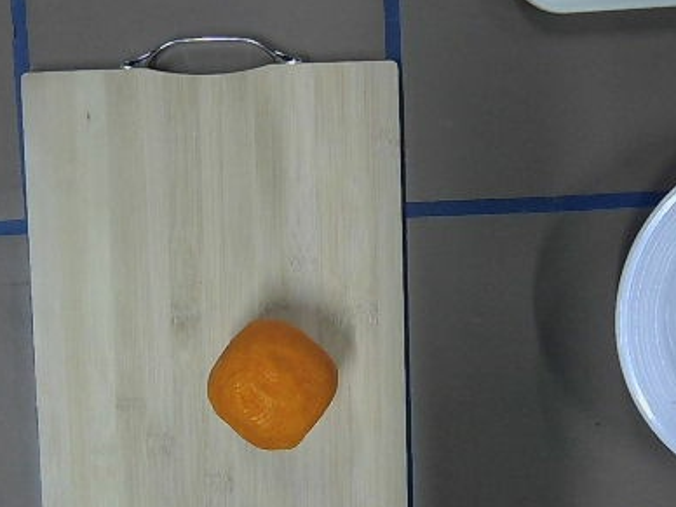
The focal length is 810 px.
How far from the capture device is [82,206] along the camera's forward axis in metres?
0.52

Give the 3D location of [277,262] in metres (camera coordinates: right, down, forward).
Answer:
(-0.039, 0.006, 0.522)

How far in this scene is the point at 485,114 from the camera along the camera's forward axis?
1.697 feet

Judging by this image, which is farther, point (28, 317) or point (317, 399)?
point (28, 317)

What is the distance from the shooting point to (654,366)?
507 mm

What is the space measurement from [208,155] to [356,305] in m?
0.14

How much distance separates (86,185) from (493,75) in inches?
10.71

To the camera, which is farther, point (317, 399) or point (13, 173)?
point (13, 173)

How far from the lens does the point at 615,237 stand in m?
0.52

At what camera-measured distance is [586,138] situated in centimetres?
51.8

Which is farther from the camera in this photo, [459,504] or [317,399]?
[459,504]

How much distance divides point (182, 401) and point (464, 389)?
0.611 feet

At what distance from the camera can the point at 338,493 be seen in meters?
0.54

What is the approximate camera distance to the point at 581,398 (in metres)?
0.54

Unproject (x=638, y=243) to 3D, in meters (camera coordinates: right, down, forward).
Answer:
(0.183, -0.006, 0.495)

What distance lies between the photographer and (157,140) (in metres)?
0.52

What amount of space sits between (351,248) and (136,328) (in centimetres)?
15.0

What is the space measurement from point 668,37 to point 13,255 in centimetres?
44.6

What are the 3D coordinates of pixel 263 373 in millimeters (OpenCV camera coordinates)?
(-43, 69, 464)

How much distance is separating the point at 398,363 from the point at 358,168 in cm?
12.9

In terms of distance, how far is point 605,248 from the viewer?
1.723 ft
